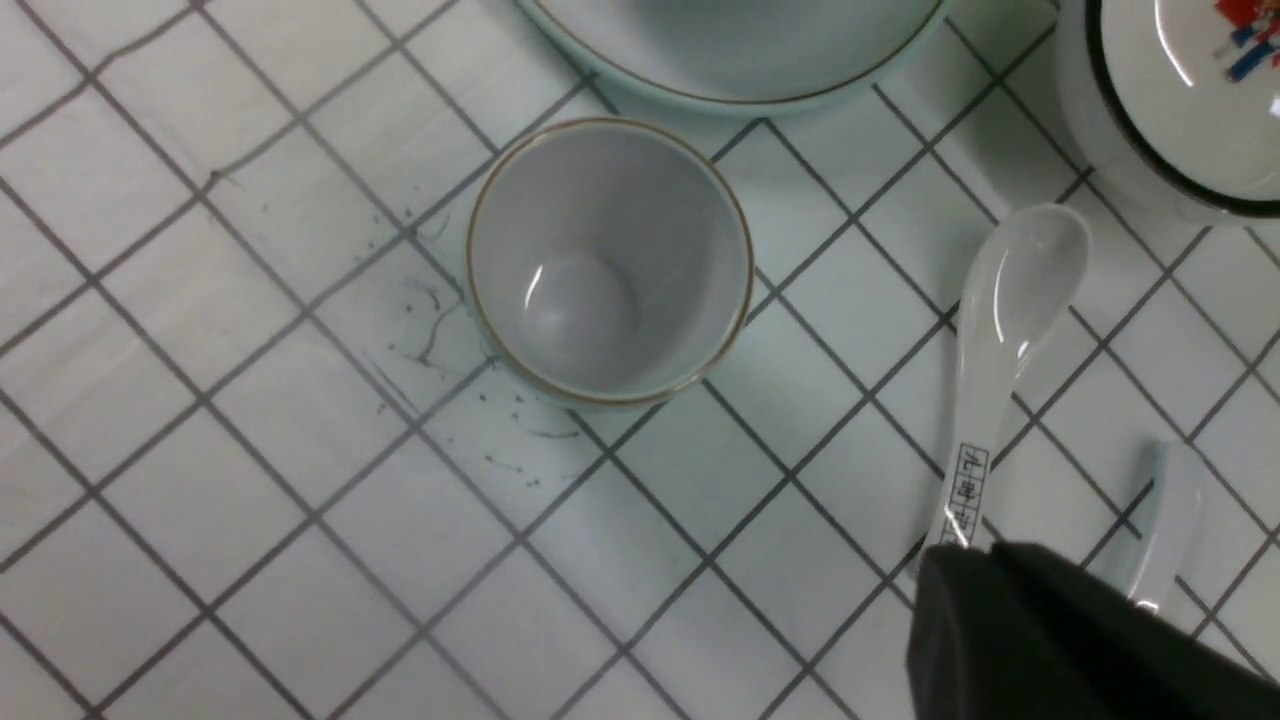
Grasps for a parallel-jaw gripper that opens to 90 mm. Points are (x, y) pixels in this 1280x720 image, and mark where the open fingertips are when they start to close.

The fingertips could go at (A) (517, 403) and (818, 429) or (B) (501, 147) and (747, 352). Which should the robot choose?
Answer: B

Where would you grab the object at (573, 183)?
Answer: [[460, 225], [718, 375]]

